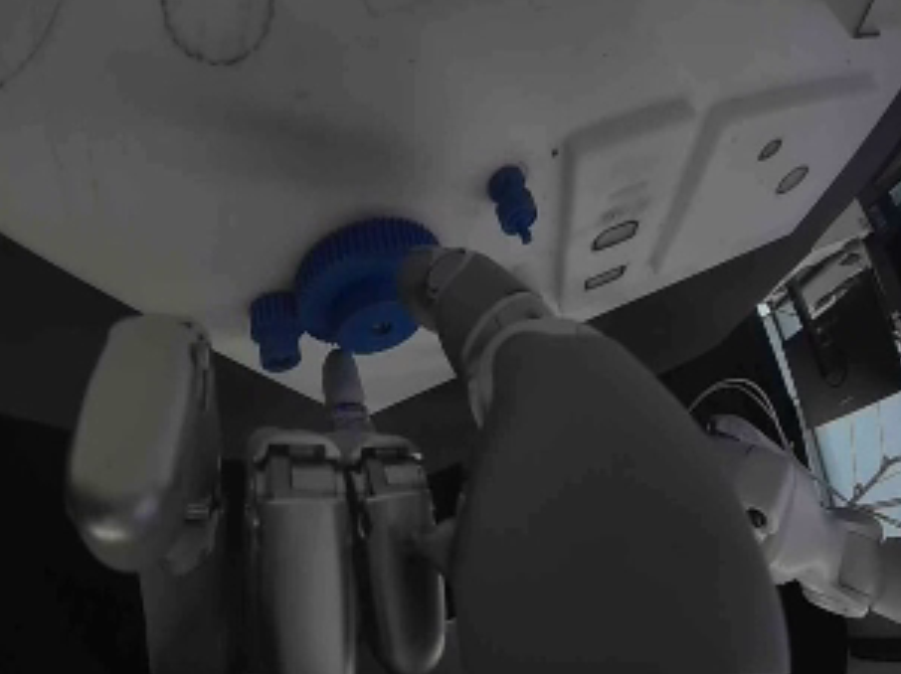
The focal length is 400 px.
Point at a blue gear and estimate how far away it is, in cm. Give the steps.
Location: (350, 296)
Edge pixels: (345, 348), (377, 218)
Size in the image = √((377 - 345)² + (348 - 218)²) = 134 px
Physical size ≈ 4.5 cm
Depth = focal length · physical size / size in the image = 400 · 4.5 / 134 = 13.4 cm
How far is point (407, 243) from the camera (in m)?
0.132
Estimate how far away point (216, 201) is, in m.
0.100
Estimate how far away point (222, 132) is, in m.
0.084
